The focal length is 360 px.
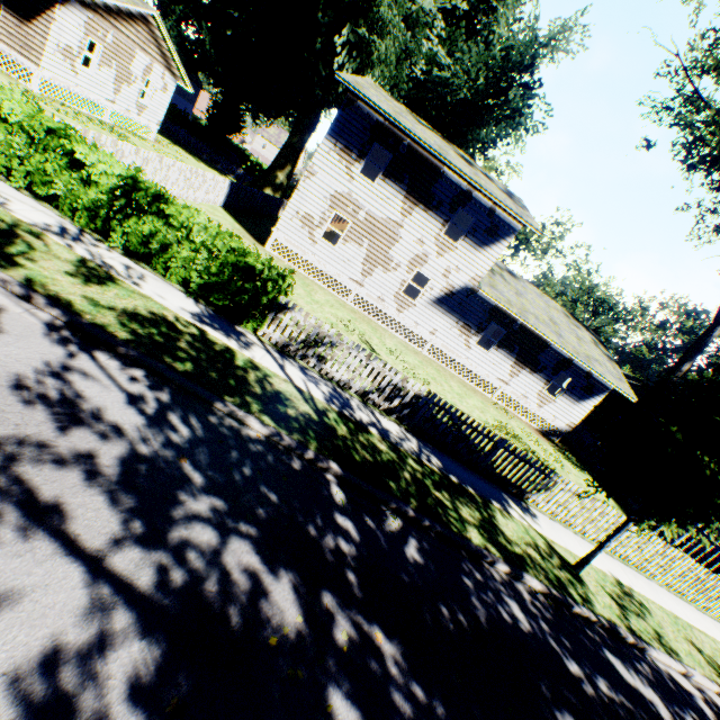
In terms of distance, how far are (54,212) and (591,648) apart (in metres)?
14.5

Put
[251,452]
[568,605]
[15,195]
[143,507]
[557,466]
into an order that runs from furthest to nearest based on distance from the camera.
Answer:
1. [557,466]
2. [15,195]
3. [568,605]
4. [251,452]
5. [143,507]

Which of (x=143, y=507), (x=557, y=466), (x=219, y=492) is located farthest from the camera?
(x=557, y=466)

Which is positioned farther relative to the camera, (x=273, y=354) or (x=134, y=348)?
(x=273, y=354)

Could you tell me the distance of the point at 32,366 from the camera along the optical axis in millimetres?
4688

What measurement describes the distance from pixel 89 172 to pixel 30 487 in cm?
763

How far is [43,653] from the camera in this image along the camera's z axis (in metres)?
2.68

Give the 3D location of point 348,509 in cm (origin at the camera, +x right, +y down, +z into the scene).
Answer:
(-20, 248, 598)

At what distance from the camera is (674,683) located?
7.43m

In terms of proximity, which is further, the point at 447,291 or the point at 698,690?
the point at 447,291

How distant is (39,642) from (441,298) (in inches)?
727

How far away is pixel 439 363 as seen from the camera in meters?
20.3

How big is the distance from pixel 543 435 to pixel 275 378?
740 inches

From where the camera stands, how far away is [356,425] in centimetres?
830

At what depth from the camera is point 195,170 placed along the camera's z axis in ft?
53.3

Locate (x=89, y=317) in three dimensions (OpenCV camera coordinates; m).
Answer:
(-4.48, -0.70, 5.96)

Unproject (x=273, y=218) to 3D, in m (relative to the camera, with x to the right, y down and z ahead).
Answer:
(-7.31, -11.99, 30.58)

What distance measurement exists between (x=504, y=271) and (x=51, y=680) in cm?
2380

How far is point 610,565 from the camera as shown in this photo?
10375 mm

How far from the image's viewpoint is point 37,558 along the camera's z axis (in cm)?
311

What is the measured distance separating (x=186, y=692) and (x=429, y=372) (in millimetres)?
15296

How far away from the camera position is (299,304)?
14.1 metres

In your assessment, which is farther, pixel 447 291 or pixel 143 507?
pixel 447 291
